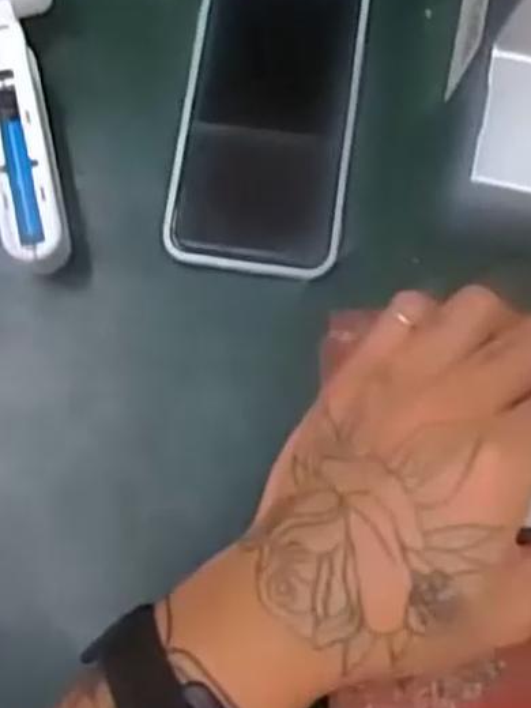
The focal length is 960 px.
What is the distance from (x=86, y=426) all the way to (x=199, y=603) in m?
0.101

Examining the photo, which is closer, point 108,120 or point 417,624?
point 417,624

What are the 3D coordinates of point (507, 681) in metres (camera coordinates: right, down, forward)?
(0.083, 0.111, 0.351)

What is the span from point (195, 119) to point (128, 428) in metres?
0.135

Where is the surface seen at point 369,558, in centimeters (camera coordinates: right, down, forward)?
(3.1, 6.1, 30.4)

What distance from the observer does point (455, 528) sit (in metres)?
0.297

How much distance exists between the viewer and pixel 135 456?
1.294 ft

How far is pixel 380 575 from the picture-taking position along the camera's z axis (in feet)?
0.995

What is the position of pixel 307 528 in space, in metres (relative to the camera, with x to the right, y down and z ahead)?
(0.013, 0.055, 0.318)

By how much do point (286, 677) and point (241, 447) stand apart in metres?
0.118

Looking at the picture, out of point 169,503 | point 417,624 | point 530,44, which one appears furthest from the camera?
point 169,503

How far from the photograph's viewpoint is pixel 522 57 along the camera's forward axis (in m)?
0.340

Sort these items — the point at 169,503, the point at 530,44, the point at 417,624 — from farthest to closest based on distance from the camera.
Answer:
the point at 169,503 > the point at 530,44 > the point at 417,624

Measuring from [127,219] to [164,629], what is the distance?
0.169 metres

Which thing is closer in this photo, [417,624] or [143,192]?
[417,624]

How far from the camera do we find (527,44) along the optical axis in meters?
0.342

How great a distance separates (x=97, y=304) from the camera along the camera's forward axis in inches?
15.87

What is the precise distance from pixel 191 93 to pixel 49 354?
12.9 centimetres

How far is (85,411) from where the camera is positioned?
397 millimetres

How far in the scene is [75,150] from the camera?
41.1cm

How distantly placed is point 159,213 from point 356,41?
0.377 feet

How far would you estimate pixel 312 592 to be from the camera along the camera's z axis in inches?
12.20

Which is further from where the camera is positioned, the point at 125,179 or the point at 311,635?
the point at 125,179
